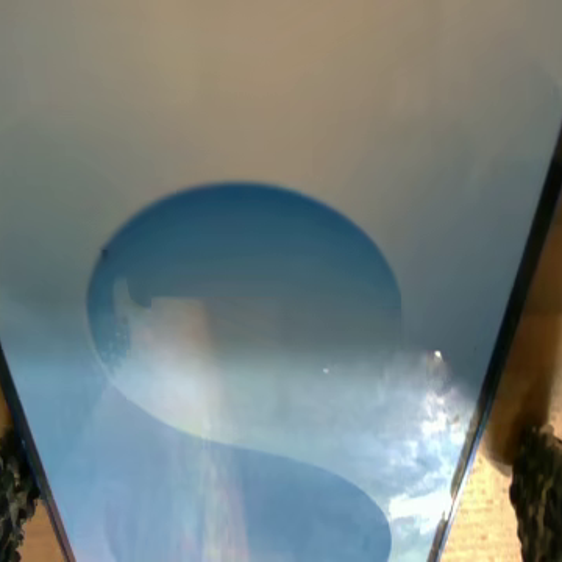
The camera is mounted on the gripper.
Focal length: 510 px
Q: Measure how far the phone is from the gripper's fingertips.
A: 0.055 m.
